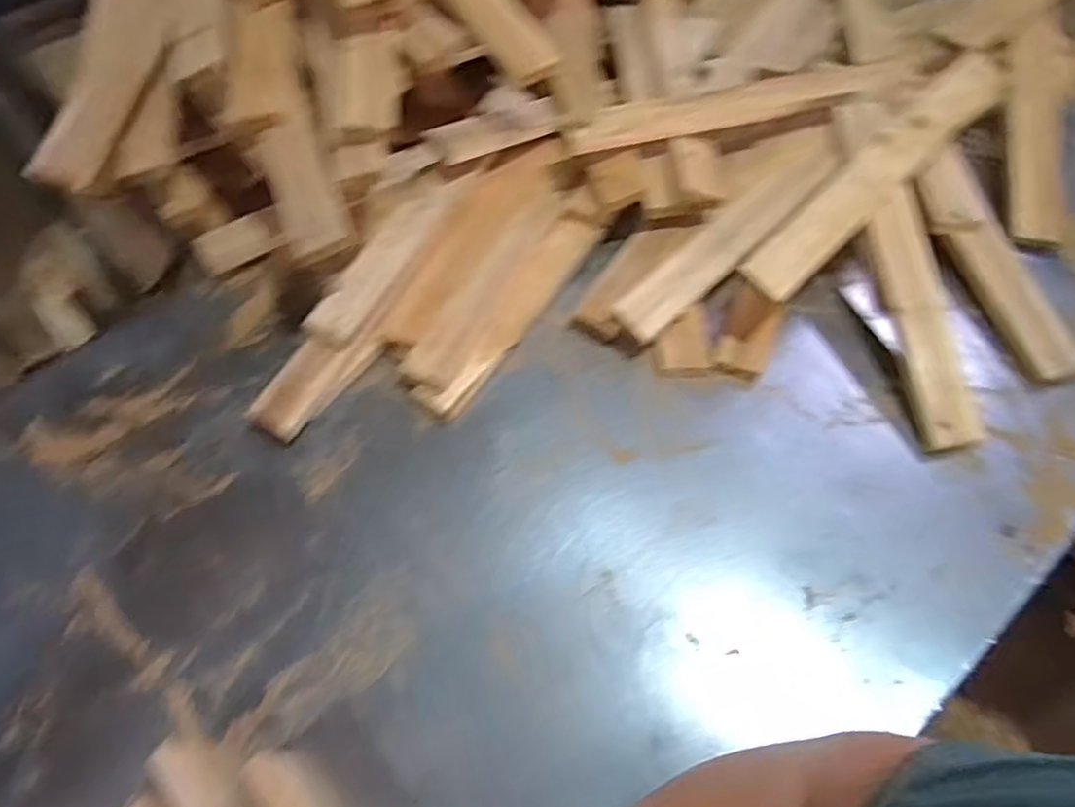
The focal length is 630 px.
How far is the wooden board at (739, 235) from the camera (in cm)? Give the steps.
Opposite edges: (625, 331), (831, 142)
Real span ≈ 35.8 cm
Span in the image = sqrt((831 - 625)^2 + (331 - 142)^2) = 280 px
Depth = focal length * real span / span in the image = 630 * 35.8 / 280 = 80.5 cm
